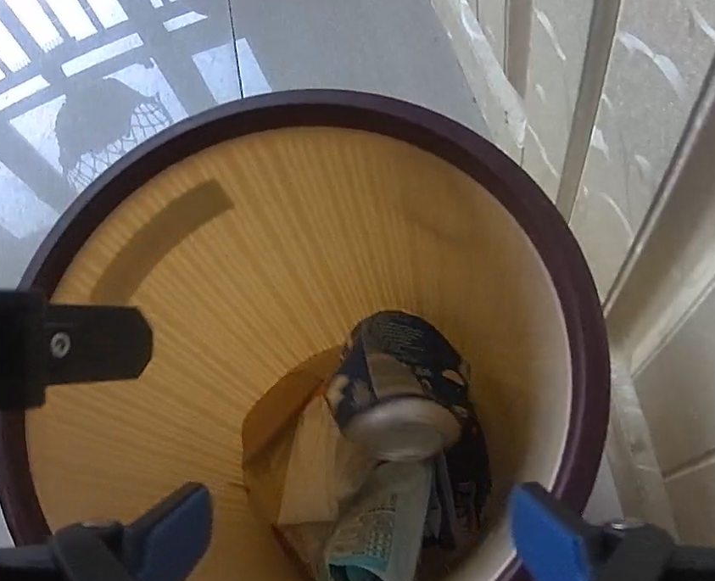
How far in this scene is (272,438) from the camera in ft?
1.530

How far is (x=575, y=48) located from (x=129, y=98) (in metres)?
0.557

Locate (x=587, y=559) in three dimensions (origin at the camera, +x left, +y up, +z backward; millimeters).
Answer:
(-38, -43, -92)

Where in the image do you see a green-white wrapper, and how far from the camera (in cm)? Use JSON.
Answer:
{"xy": [376, 547], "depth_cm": 33.7}

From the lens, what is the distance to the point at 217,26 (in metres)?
0.686

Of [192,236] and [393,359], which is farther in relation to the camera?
[393,359]

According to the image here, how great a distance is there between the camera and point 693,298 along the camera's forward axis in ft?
0.669

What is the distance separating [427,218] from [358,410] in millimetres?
129

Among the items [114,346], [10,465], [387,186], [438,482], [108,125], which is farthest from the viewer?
[108,125]

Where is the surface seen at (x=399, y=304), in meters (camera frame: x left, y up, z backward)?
(-0.026, -0.009, -0.396)

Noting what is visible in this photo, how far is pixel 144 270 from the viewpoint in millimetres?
311

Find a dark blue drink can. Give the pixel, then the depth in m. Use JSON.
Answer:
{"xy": [404, 376], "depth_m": 0.371}

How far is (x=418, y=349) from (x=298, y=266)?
8.8 centimetres

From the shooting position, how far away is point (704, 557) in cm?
7.7

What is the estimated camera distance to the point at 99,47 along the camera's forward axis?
0.717 m

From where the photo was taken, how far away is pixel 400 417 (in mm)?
363

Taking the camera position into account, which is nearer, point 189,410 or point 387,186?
point 387,186

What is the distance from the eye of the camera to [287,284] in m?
0.390

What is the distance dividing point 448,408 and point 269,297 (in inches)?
5.08
